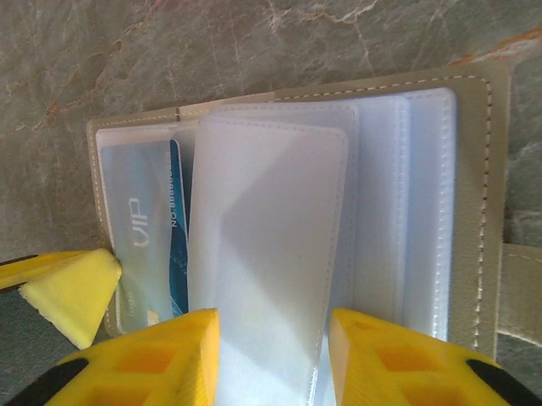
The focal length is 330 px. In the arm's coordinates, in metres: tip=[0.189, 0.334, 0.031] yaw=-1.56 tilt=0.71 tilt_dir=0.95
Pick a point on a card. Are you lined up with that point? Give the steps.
Card: pixel (140, 228)
Spot straight below the gripper: (280, 321)
Gap right in the image ≈ -0.070 m
Gap up in the image ≈ 0.021 m
Image right, in the arm's axes = (cos(yaw), sin(yaw)) = (cos(-1.56), sin(-1.56)) = (0.011, -1.000)
Image up, in the arm's axes = (-sin(yaw), cos(yaw)) = (1.000, 0.011)
Move = gap right * image right + gap up * image up = -0.070 * (0.011, -1.000) + 0.021 * (1.000, 0.011) = (0.020, 0.070) m
Target = tip + move = (0.189, 0.334) + (0.020, 0.070) = (0.209, 0.404) m
Distance to move = sqrt(0.020^2 + 0.070^2) = 0.073 m
Lined up (within 0.02 m)? 0.073 >= 0.02, so no
